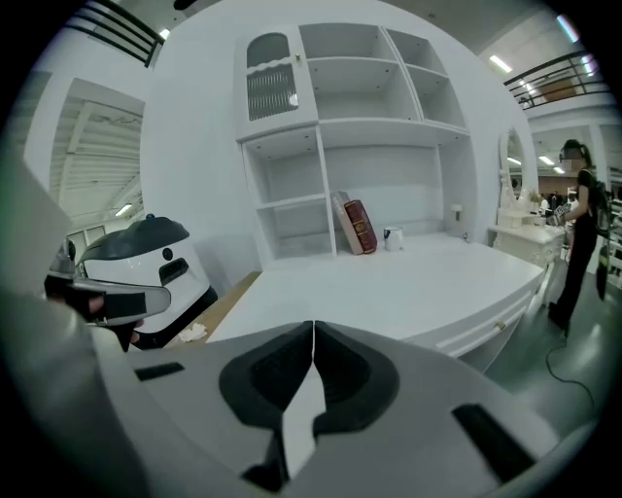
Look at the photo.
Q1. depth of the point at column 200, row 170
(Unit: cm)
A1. 70.0

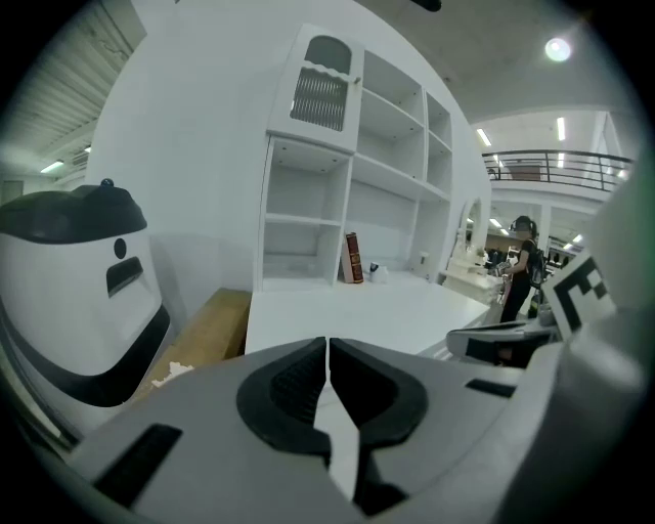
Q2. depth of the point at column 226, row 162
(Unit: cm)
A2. 54.5

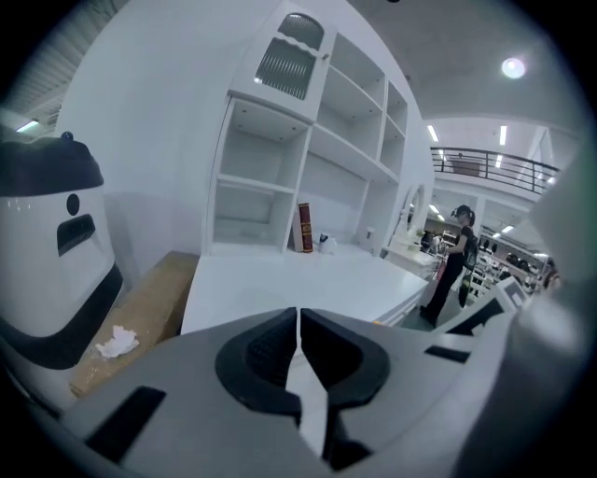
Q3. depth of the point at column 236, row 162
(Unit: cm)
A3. 56.8

